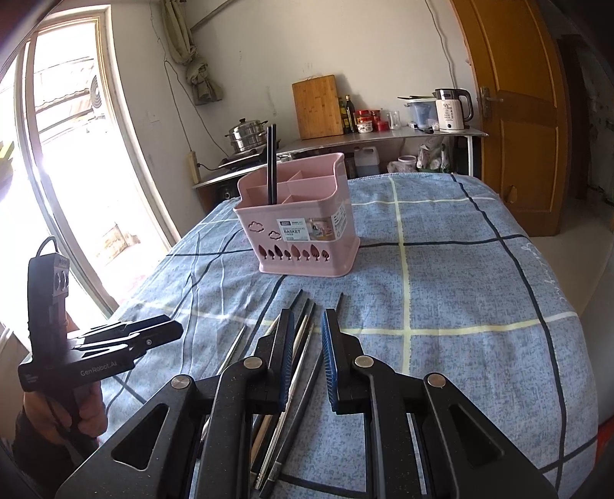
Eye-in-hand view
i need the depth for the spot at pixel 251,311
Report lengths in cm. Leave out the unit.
29.5

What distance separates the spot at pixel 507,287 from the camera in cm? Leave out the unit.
19.7

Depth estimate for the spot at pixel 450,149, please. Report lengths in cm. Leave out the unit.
122.7

